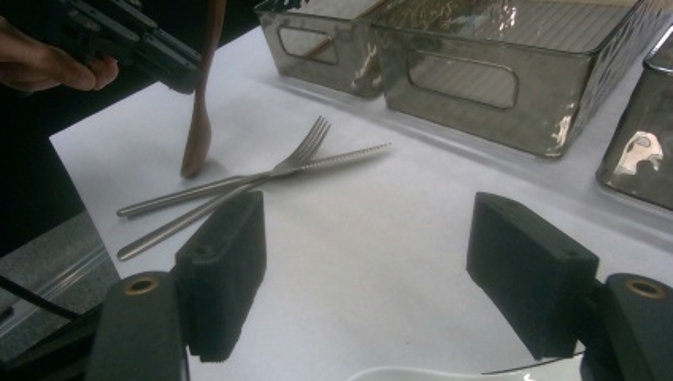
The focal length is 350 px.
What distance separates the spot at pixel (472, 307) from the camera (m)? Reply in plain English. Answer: The camera is separated from the spot at pixel (472, 307) by 0.178 meters.
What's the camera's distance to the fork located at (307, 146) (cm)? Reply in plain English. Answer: From where the picture was taken, the fork located at (307, 146) is about 29.1 centimeters away.
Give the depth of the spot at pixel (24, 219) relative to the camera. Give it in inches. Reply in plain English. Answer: The spot at pixel (24, 219) lies at roughly 46.4 inches from the camera.
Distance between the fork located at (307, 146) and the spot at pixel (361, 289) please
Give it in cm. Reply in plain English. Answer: The fork located at (307, 146) and the spot at pixel (361, 289) are 13.7 centimeters apart.
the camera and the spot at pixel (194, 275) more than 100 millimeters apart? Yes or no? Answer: No.
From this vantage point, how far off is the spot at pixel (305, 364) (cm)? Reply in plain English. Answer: Relative to the camera, the spot at pixel (305, 364) sits at a depth of 17.7 centimeters.
